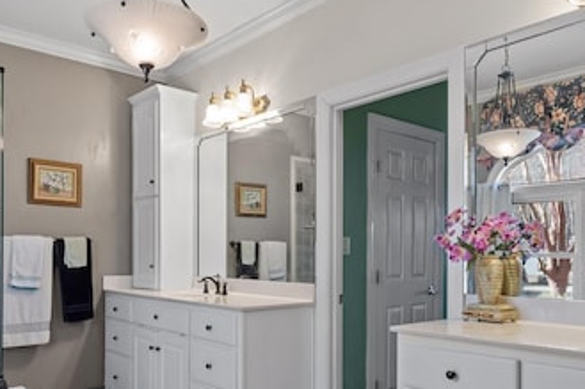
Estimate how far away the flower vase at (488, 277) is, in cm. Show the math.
Endpoints: (488, 255), (488, 305)
Real size ≈ 20.0 cm
Size in the image = 305 - 255 = 50 px
Focal length ≈ 520 px
Depth = focal length · real size / size in the image = 520 · 20.0 / 50 = 208.0 cm
